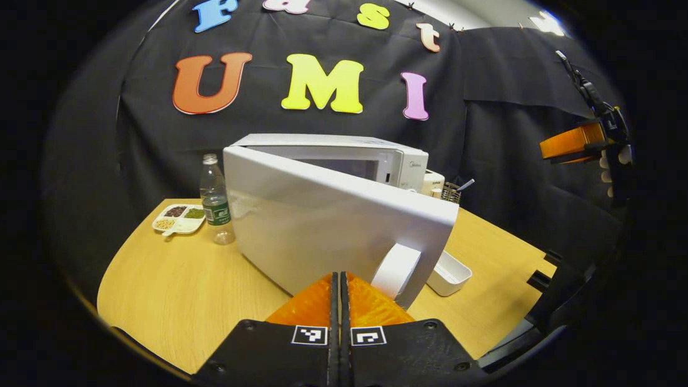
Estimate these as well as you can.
**Question:** Please estimate how far the surface at (378, 260) lies from the surface at (450, 219).
**Answer:** 2.7in.

**Question:** which one closer to camera, the surface at (378, 260) or the surface at (454, 162)?
**Answer:** The surface at (378, 260).

**Question:** What depth does the camera see the surface at (305, 226) at?
**Answer:** 7.3in.

